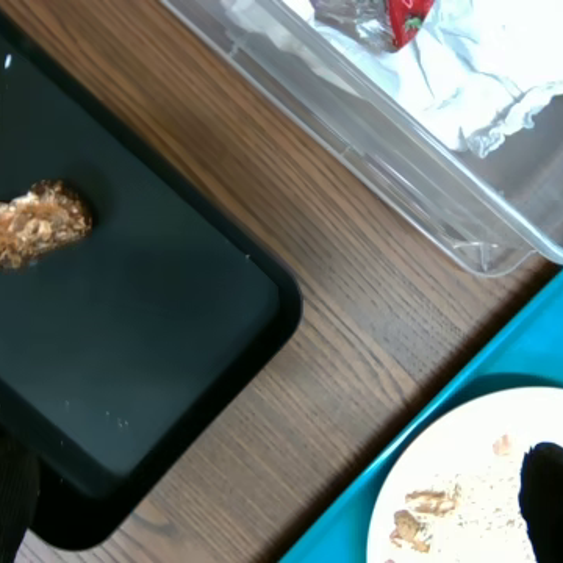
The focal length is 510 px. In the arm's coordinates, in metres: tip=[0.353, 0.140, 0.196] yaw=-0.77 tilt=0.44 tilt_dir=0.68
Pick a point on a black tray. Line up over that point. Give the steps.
Black tray: at (86, 354)
Spot straight below the gripper: (257, 334)
Gap right in the picture ≈ -0.099 m
Gap up in the picture ≈ -0.013 m
Picture right, in the arm's axes = (cos(yaw), sin(yaw)) = (cos(-0.77), sin(-0.77)) = (0.718, -0.696)
Picture up, in the arm's axes = (-sin(yaw), cos(yaw)) = (0.696, 0.718)
Move = gap right × picture right + gap up × picture up = -0.099 × (0.718, -0.696) + (-0.013) × (0.696, 0.718) = (-0.080, 0.060) m
Goal = tip + move = (0.353, 0.140) + (-0.080, 0.060) = (0.273, 0.200) m
Length of the move = √((-0.080)² + 0.060²) = 0.100 m
Lined up already (within 0.02 m)? 0.100 ≥ 0.02, so no
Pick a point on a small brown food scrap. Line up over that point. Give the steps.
Small brown food scrap: at (21, 229)
Spot straight below the gripper: (257, 334)
Gap right in the picture ≈ -0.126 m
Gap up in the picture ≈ 0.057 m
Picture right, in the arm's axes = (cos(yaw), sin(yaw)) = (cos(-0.77), sin(-0.77)) = (0.718, -0.696)
Picture up, in the arm's axes = (-sin(yaw), cos(yaw)) = (0.696, 0.718)
Move = gap right × picture right + gap up × picture up = -0.126 × (0.718, -0.696) + 0.057 × (0.696, 0.718) = (-0.051, 0.129) m
Goal = tip + move = (0.353, 0.140) + (-0.051, 0.129) = (0.302, 0.269) m
Length of the move = √((-0.051)² + 0.129²) = 0.139 m
Lined up already (within 0.02 m)? 0.139 ≥ 0.02, so no
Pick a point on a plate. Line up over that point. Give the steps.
Plate: at (535, 415)
Spot straight below the gripper: (257, 334)
Gap right in the picture ≈ 0.162 m
Gap up in the picture ≈ -0.045 m
Picture right, in the arm's axes = (cos(yaw), sin(yaw)) = (cos(-0.77), sin(-0.77)) = (0.718, -0.696)
Picture up, in the arm's axes = (-sin(yaw), cos(yaw)) = (0.696, 0.718)
Move = gap right × picture right + gap up × picture up = 0.162 × (0.718, -0.696) + (-0.045) × (0.696, 0.718) = (0.085, -0.145) m
Goal = tip + move = (0.353, 0.140) + (0.085, -0.145) = (0.438, -0.005) m
Length of the move = √(0.085² + (-0.145)²) = 0.168 m
Lined up already (within 0.02 m)? 0.168 ≥ 0.02, so no
